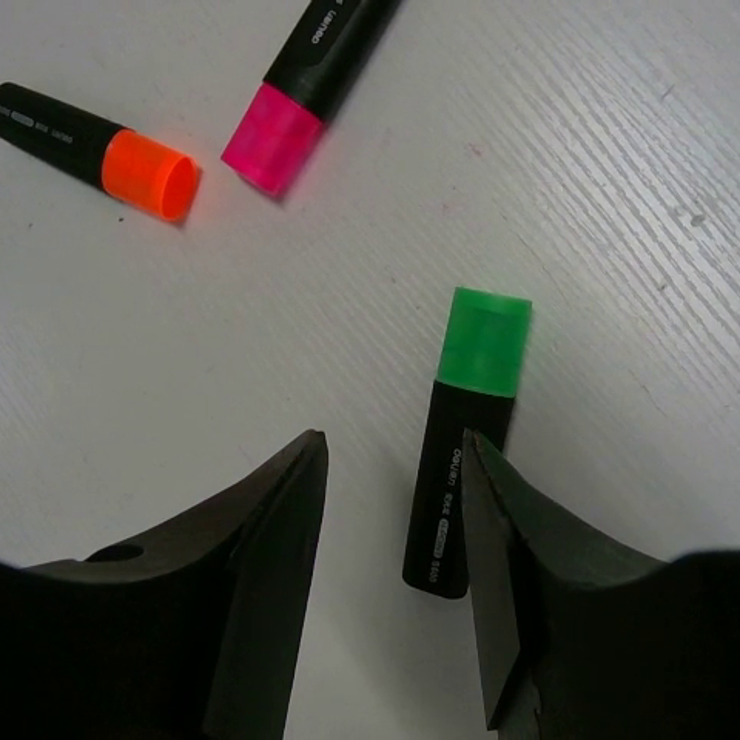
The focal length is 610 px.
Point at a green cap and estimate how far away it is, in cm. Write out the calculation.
Position in the image: (484, 346)
Edges: (475, 390), (494, 294)
Apparent size = √((494 - 475)² + (390 - 294)²) = 98 px
Actual size ≈ 3.1 cm
Depth = focal length · actual size / apparent size = 610 · 3.1 / 98 = 19.3 cm
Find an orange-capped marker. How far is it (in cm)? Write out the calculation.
Position in the image: (90, 147)
Edges: (79, 178), (106, 120)
Apparent size = √((106 - 79)² + (178 - 120)²) = 64 px
Actual size ≈ 2.6 cm
Depth = focal length · actual size / apparent size = 610 · 2.6 / 64 = 24.8 cm
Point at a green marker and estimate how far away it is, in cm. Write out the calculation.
Position in the image: (474, 392)
Edges: (434, 592), (494, 295)
Apparent size = √((494 - 434)² + (592 - 295)²) = 303 px
Actual size ≈ 10.3 cm
Depth = focal length · actual size / apparent size = 610 · 10.3 / 303 = 20.7 cm
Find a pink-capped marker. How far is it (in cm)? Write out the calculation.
Position in the image: (313, 73)
Edges: (275, 63), (341, 102)
Apparent size = √((341 - 275)² + (102 - 63)²) = 77 px
Actual size ≈ 2.6 cm
Depth = focal length · actual size / apparent size = 610 · 2.6 / 77 = 20.6 cm
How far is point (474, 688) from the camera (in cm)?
21.7
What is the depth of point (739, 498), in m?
0.187
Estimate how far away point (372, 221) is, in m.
0.219
